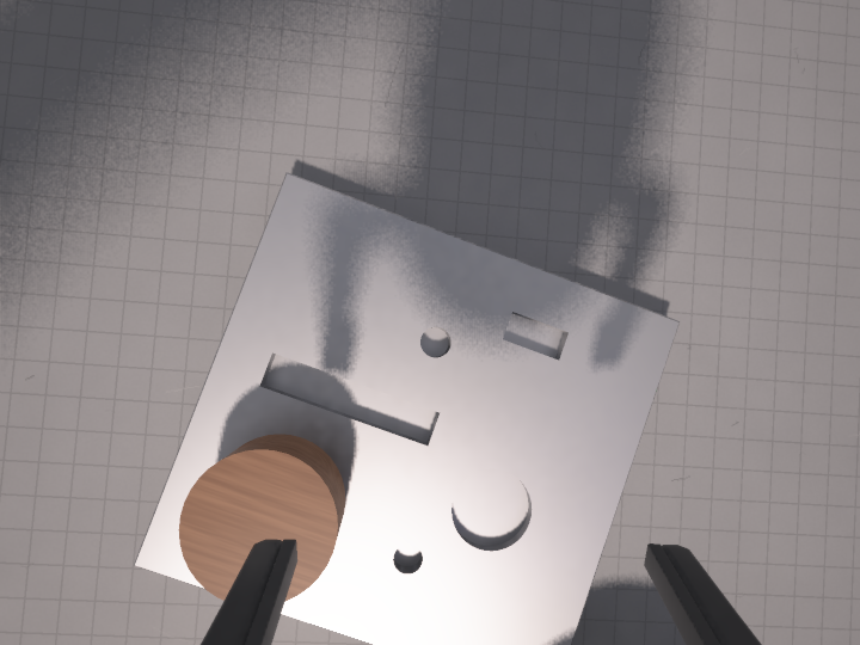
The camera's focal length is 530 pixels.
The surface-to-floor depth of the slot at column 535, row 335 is 0.004 m.
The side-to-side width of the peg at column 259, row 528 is 0.036 m.
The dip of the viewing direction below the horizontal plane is 85 deg.
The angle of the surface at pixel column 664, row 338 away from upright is 90 deg.
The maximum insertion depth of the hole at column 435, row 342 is 0.007 m.
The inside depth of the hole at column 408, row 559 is 0.005 m.
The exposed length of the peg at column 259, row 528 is 0.020 m.
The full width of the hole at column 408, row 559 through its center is 0.008 m.
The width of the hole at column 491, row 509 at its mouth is 0.022 m.
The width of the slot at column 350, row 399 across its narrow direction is 0.010 m.
